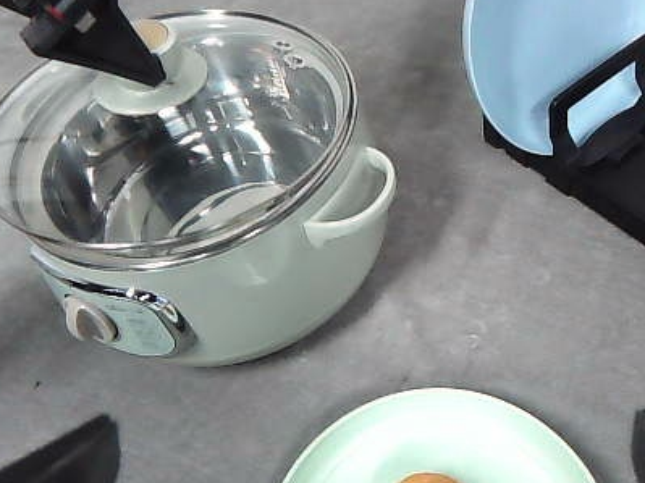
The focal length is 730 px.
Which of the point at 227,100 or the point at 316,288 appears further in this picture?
the point at 227,100

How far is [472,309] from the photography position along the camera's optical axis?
516 mm

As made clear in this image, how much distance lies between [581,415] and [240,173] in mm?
324

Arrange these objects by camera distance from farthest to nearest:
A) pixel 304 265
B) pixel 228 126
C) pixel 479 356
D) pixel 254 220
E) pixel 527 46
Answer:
1. pixel 228 126
2. pixel 527 46
3. pixel 479 356
4. pixel 304 265
5. pixel 254 220

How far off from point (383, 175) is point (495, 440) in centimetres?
17.8

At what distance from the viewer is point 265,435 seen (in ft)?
1.612

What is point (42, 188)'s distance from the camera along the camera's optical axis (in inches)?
19.94

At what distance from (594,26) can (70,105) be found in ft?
1.305

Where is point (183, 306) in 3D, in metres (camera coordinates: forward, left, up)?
(0.447, 0.084, -0.039)

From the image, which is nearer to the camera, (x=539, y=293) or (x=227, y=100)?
(x=539, y=293)

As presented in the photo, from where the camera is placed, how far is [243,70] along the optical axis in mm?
560

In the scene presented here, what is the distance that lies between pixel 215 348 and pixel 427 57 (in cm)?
37.1

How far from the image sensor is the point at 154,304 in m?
0.443

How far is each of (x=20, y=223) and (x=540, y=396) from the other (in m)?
0.342

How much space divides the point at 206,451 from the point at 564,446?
0.234 m

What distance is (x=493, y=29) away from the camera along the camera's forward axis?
20.29 inches

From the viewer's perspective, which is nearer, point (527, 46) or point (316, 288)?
point (316, 288)

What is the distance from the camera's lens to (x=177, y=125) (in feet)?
1.913

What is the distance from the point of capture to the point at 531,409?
0.460 m

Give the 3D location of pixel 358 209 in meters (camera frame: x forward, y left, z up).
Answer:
(0.463, -0.023, 0.021)

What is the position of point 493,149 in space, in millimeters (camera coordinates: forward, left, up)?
(608, -144, 78)

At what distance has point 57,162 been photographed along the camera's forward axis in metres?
0.528

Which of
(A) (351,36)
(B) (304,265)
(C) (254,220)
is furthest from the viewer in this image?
(A) (351,36)
